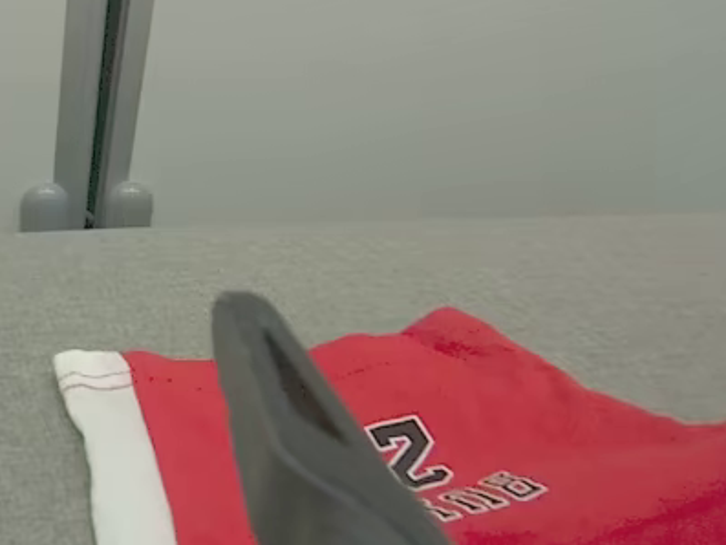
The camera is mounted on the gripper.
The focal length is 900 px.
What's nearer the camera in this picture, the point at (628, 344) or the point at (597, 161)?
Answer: The point at (628, 344)
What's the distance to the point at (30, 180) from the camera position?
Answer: 0.672 m
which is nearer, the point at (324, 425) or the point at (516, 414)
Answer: The point at (324, 425)
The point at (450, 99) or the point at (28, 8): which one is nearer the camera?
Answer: The point at (28, 8)
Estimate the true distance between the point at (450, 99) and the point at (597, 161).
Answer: 0.173 m
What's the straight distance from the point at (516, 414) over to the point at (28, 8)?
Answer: 0.466 m
